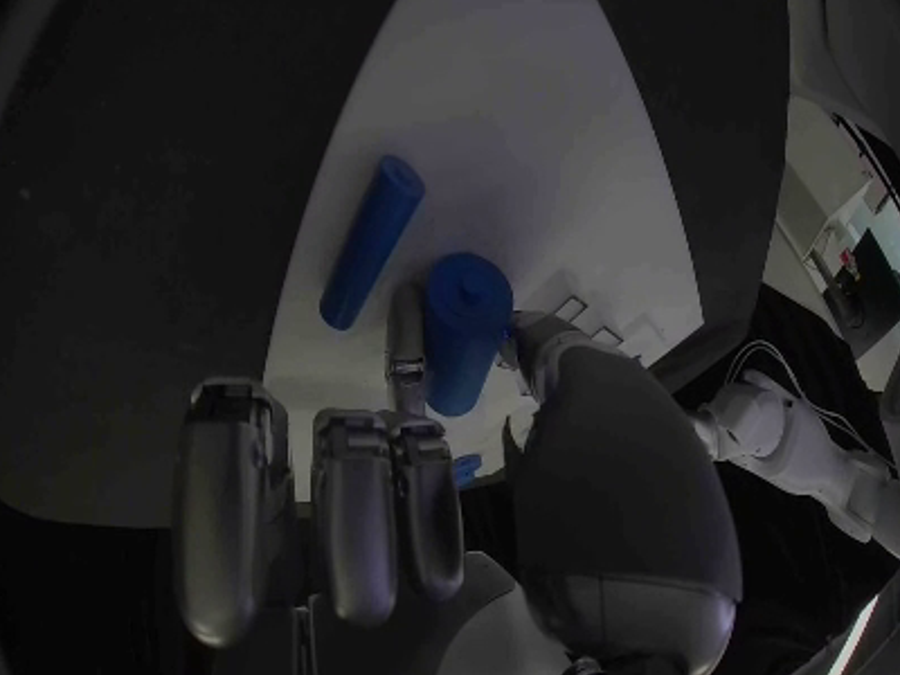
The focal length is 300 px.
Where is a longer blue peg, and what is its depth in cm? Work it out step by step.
Position in the image: (372, 239)
Edges: (329, 323), (408, 164)
Size in pixels = sqrt((408 - 329)^2 + (323 - 164)^2) = 178 px
Real size ≈ 5.1 cm
Distance = focal length * real size / size in pixels = 300 * 5.1 / 178 = 8.6 cm
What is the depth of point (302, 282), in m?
0.10
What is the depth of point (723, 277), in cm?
21.6
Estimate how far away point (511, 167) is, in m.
0.09
